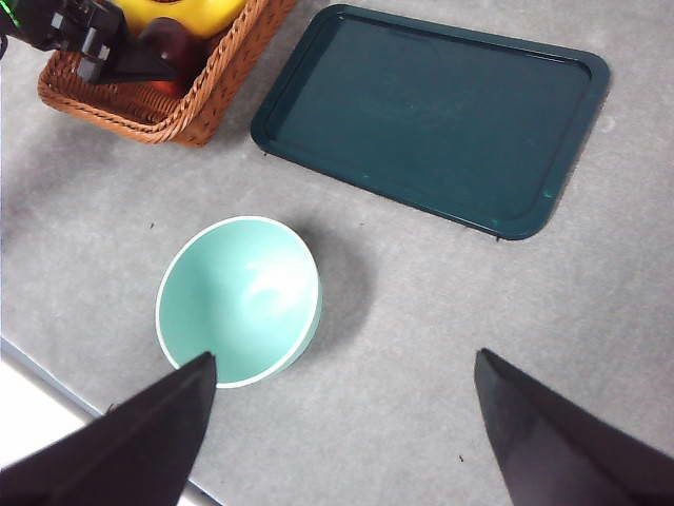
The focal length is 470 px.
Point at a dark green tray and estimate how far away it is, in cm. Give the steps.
Location: (432, 117)
Edge pixels: (291, 54), (578, 157)
Apparent size = sqrt((578 - 291)**2 + (157 - 54)**2) = 305 px
Actual size ~ 27.0 cm
Distance from the camera = focal length * actual size / apparent size = 470 * 27.0 / 305 = 41.6 cm
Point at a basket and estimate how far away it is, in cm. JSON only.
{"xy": [201, 100], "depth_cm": 38.9}
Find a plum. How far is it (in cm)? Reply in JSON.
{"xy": [174, 43], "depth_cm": 42.9}
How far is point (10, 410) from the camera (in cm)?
40.7
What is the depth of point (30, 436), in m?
0.39
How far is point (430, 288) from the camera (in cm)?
34.4
